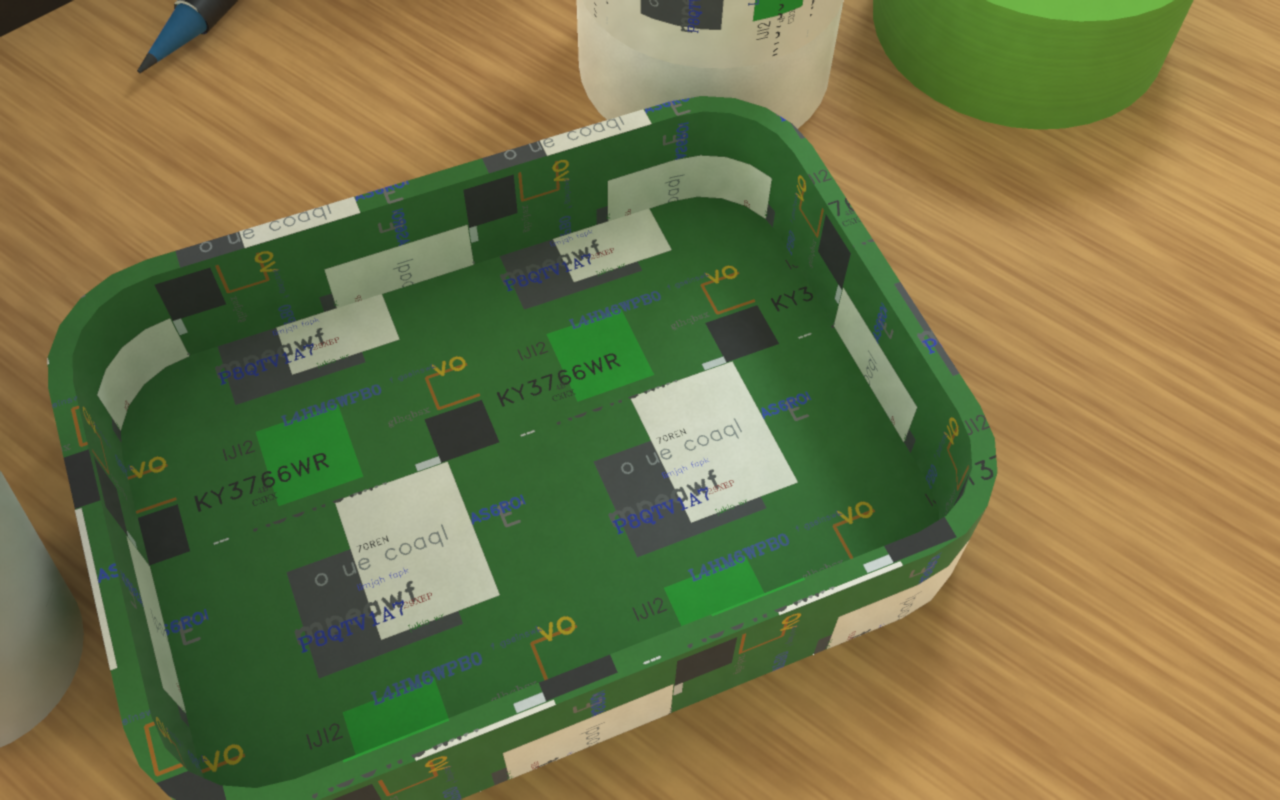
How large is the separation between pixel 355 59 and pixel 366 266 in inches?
4.21

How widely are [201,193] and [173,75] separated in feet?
0.18

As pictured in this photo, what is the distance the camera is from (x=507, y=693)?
13.25 inches

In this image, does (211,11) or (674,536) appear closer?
(674,536)

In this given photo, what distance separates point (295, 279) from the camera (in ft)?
1.25

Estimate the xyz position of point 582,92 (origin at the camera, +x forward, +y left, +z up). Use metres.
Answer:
(0.451, 0.020, 0.106)

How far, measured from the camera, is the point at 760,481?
0.37m

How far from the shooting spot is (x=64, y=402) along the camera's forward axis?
335mm

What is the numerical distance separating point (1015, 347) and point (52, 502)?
11.19 inches

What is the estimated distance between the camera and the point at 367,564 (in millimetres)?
355

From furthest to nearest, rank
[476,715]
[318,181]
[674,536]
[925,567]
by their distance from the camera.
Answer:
[318,181], [674,536], [925,567], [476,715]

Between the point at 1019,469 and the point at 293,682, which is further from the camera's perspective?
the point at 1019,469

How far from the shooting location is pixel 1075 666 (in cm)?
34.6

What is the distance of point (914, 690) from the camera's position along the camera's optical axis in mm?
342

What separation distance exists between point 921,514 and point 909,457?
0.02m

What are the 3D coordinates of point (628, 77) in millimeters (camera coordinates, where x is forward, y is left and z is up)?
(418, 4, 103)

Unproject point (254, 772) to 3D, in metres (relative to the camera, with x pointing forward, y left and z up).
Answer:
(0.325, 0.096, -0.093)

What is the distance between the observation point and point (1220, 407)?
15.28 inches

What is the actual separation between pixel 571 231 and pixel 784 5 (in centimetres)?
9.4

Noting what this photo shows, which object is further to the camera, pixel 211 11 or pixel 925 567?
pixel 211 11

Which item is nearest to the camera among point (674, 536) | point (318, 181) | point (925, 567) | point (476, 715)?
point (476, 715)

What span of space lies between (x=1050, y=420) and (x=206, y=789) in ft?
0.82

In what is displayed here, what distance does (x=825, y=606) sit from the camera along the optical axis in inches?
12.46
